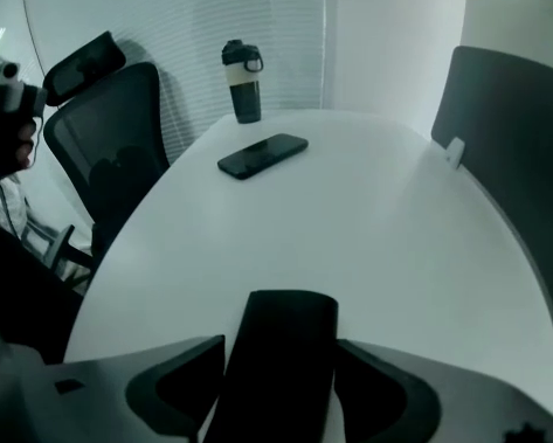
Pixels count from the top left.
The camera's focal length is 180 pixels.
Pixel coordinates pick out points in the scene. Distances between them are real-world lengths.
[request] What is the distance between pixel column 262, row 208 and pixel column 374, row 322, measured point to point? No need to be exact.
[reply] About 16 centimeters.
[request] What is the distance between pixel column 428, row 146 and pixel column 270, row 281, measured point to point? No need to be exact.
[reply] About 48 centimeters.
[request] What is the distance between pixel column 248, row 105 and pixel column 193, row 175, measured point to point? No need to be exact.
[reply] About 27 centimeters.
